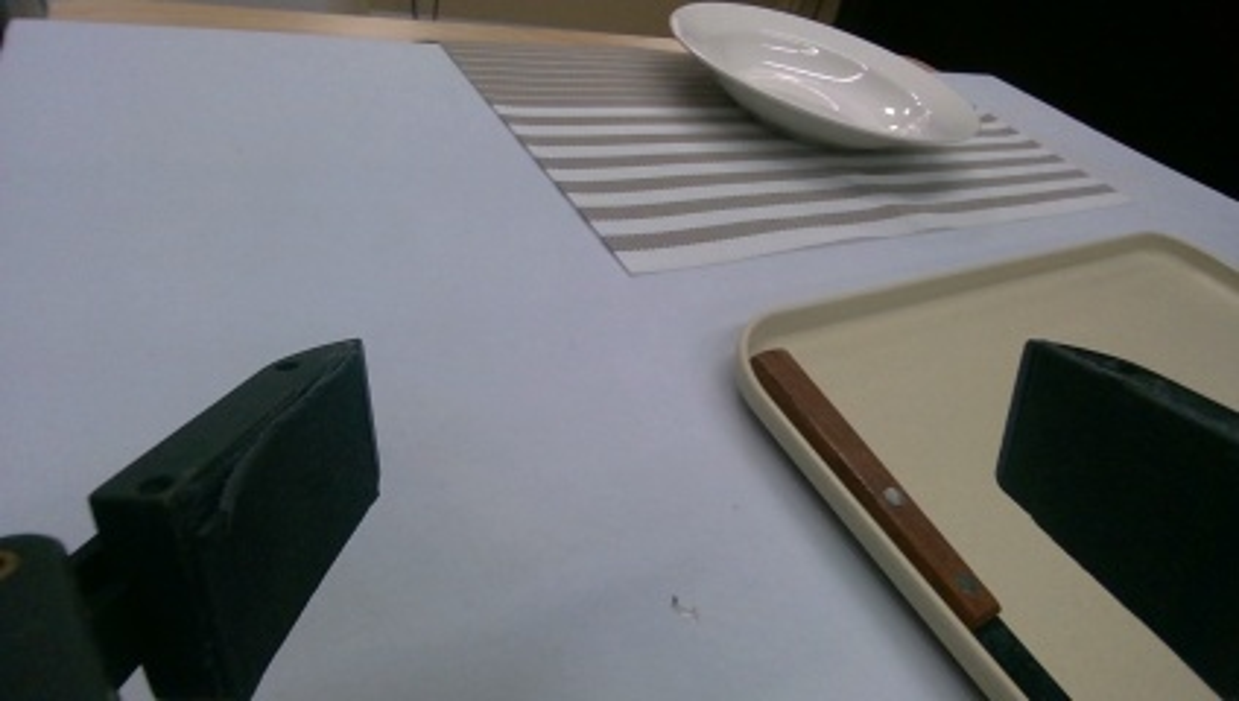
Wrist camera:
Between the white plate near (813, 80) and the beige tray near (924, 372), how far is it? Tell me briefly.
31.1 centimetres or so.

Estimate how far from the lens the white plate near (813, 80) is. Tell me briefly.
It's 47.4 centimetres away.

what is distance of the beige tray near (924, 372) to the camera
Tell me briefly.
Somewhere near 24.8 centimetres.

